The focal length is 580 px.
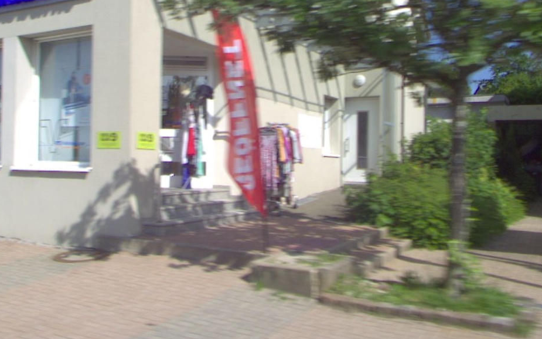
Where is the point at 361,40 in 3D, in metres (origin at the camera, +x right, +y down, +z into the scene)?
(0.77, -1.07, 5.02)

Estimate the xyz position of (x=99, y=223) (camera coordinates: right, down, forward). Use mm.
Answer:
(-2359, 708, 7738)

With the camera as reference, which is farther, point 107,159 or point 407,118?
point 407,118

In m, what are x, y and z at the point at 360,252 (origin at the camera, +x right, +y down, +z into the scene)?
(1.18, 1.06, 7.93)

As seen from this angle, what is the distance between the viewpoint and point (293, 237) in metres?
8.04

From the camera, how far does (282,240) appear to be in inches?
306

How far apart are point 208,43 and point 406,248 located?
433 cm

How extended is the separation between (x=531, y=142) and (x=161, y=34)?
23.3 m

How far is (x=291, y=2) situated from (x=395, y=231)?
5.76m

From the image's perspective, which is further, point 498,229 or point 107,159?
point 498,229

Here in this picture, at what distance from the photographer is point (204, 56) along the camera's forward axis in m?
10.6

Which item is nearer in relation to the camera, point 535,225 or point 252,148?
point 252,148

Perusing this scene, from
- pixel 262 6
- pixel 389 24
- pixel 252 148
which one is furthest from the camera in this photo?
pixel 252 148

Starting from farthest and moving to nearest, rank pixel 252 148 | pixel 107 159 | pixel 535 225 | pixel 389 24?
1. pixel 535 225
2. pixel 107 159
3. pixel 252 148
4. pixel 389 24

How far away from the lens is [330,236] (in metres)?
8.28

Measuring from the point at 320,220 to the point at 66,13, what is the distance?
5353 mm

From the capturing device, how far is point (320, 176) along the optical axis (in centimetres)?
1386

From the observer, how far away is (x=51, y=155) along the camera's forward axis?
9015mm

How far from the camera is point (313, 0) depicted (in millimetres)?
4783

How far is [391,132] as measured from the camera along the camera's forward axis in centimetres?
1483

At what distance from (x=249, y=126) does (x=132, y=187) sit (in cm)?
224

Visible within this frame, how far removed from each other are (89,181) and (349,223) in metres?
4.53

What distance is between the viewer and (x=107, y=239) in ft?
25.0
